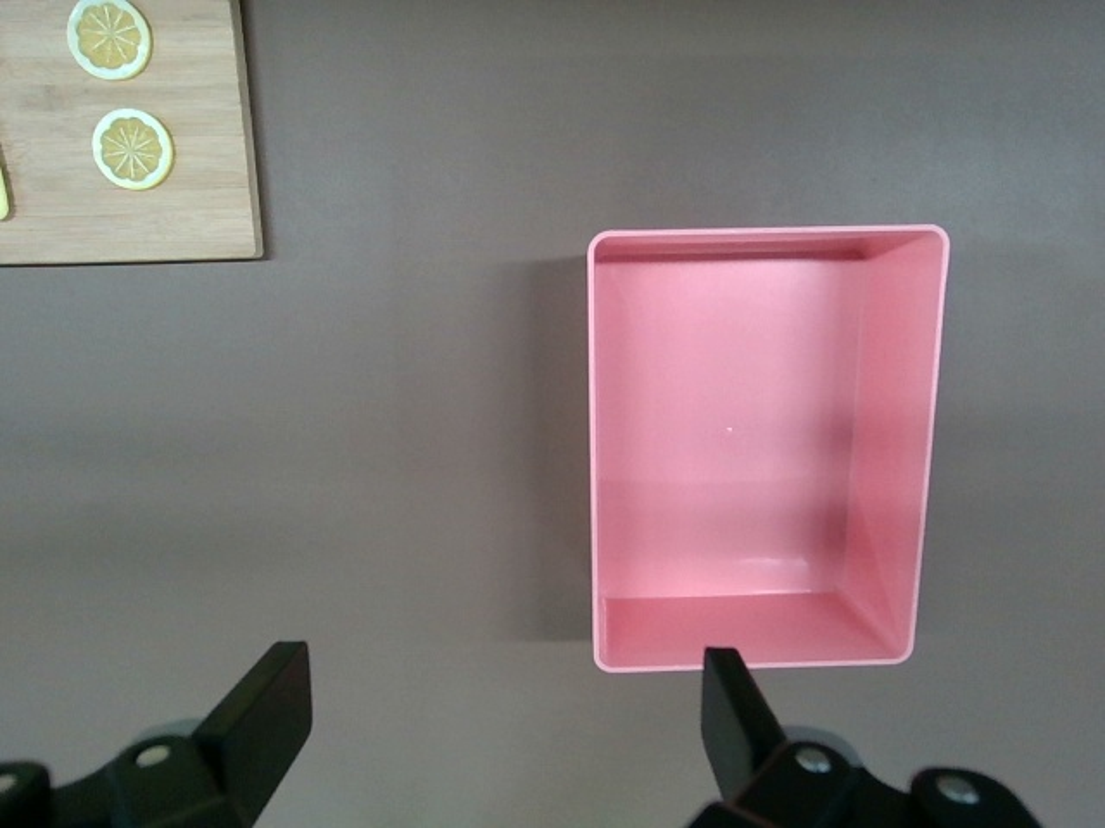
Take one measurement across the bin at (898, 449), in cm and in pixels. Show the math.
Physical size ≈ 25.8 cm
Opposite edges: (591, 451), (931, 446)
Size in pixels = √((931 − 591)² + (451 − 446)²) = 340 px
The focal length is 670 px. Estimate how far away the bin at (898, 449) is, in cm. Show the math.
Depth = focal length × physical size ÷ size in pixels = 670 × 25.8 ÷ 340 = 50.8 cm
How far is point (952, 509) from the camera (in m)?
0.586
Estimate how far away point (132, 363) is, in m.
0.556
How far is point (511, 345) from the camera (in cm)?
55.6
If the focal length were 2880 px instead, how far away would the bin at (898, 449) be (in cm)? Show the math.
Depth = focal length × physical size ÷ size in pixels = 2880 × 25.8 ÷ 340 = 218.5 cm
